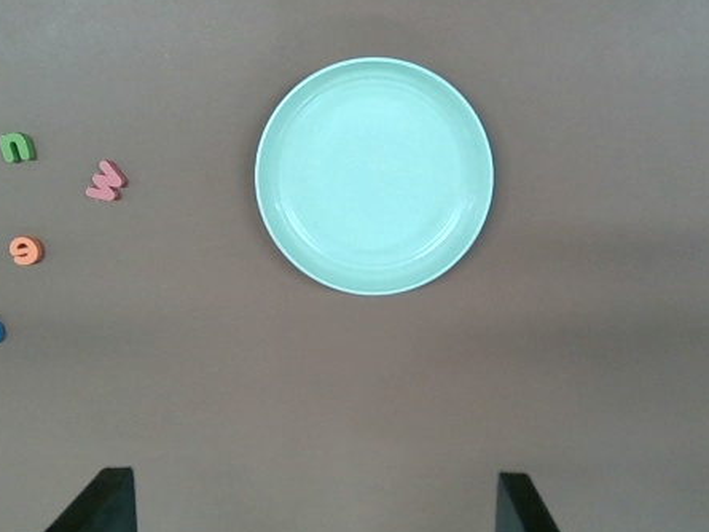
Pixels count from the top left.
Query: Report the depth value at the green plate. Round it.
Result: 53 centimetres
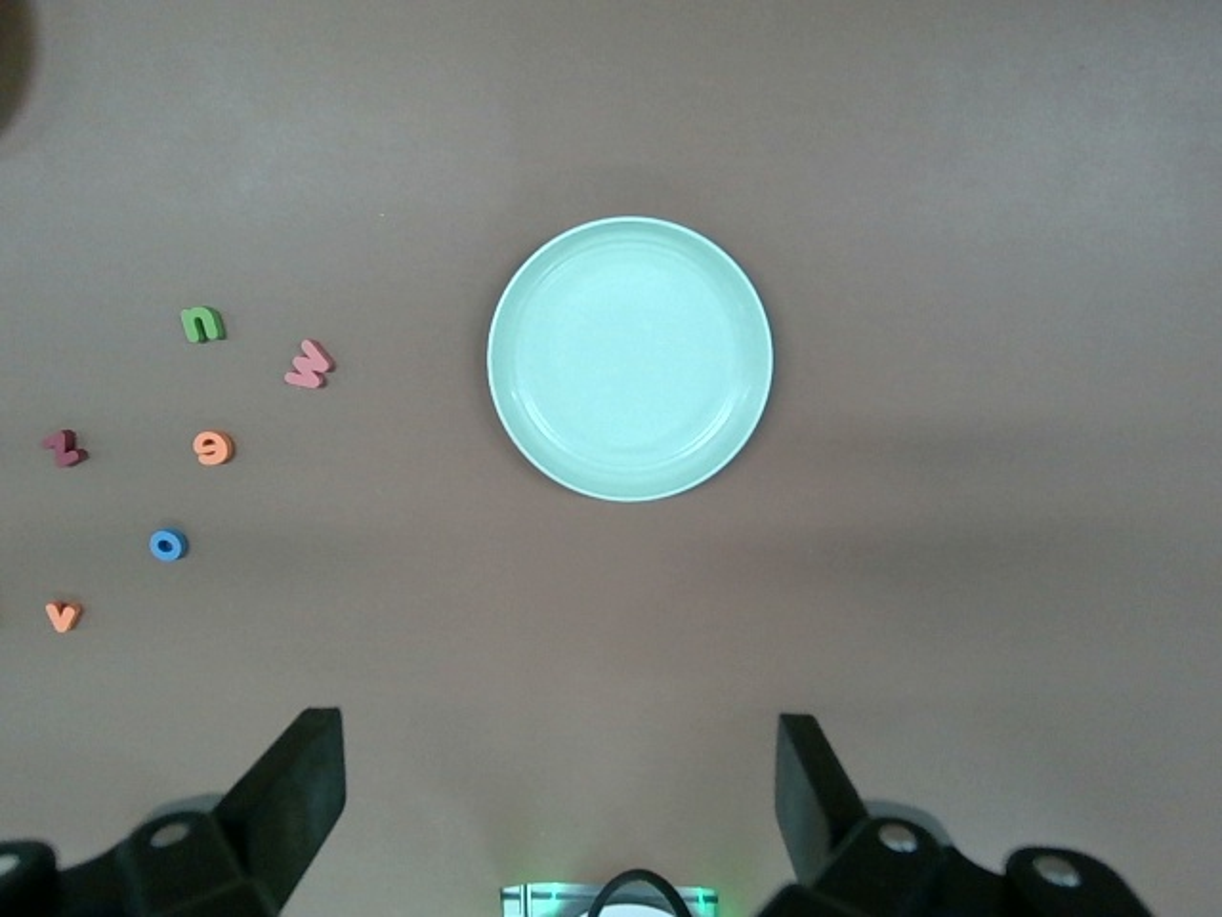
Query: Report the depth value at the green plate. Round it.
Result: 54 centimetres
